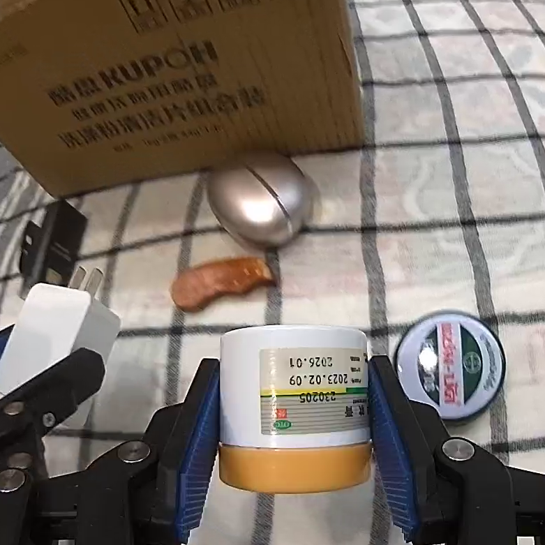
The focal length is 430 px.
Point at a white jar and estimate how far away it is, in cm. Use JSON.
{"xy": [295, 422], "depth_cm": 9.1}
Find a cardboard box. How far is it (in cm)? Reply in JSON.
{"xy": [179, 34], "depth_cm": 17.2}
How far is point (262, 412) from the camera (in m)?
0.09
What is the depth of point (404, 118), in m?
0.25
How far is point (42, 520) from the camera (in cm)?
6.0
